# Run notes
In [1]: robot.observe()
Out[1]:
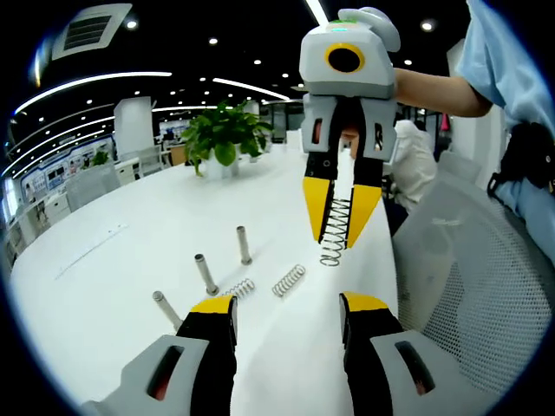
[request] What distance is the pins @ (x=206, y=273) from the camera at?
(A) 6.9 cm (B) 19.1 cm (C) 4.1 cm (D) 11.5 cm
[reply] B
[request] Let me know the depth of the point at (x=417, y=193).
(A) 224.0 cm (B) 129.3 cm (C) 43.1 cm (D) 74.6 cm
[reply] D
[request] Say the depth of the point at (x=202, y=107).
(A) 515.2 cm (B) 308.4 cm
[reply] A
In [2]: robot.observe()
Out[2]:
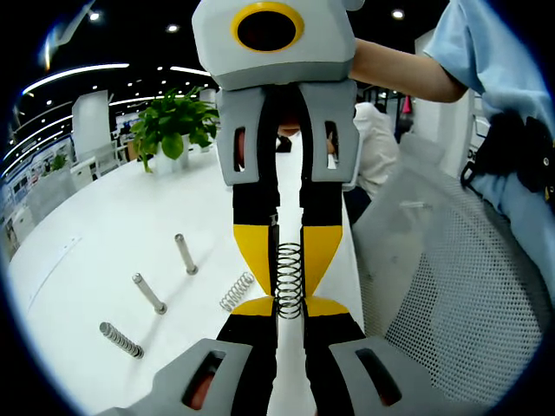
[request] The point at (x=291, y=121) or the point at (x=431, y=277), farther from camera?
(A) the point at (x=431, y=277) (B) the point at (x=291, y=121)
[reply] A
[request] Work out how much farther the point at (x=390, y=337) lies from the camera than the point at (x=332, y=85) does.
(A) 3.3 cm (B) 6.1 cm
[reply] B
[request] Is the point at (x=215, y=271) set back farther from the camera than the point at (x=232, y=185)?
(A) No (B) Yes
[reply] B
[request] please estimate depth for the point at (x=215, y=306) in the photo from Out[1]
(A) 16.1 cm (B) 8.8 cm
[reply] B
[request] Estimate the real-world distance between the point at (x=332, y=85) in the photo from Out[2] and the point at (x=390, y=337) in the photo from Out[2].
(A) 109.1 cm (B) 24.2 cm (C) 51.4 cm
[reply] B
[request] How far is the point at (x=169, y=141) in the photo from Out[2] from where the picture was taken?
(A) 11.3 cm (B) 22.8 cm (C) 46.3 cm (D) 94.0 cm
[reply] C
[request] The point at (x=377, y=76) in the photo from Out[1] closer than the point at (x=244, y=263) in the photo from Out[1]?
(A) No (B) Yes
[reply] B
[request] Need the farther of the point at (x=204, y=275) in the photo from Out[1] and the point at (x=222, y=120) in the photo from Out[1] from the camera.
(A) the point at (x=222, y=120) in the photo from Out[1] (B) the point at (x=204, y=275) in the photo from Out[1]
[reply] A
